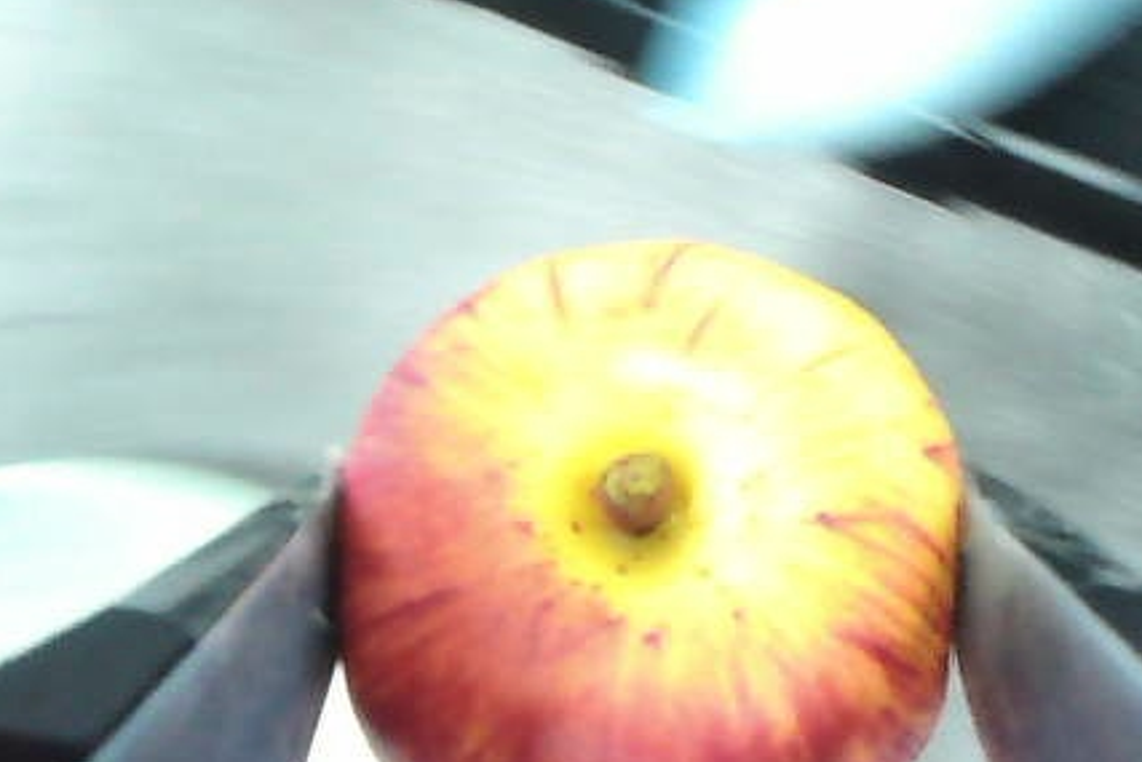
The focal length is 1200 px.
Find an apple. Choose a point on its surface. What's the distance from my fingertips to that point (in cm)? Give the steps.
Where the fingertips would meet: at (648, 493), depth ≈ 13.4 cm
Apple: at (648, 512), depth ≈ 10.8 cm
Forward = object depth − fingertip depth = 10.8 − 13.4 = -2.6 cm
Right of the fingertips ≈ 0.0 cm
Down from the fingertips ≈ -0.3 cm
Total distance = √(forward² + right² + down²) = √((-2.6)² + 0.0² + (-0.3)²) = 2.6 cm
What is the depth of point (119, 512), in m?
0.240
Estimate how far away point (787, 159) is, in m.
0.242
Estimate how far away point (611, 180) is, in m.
0.248
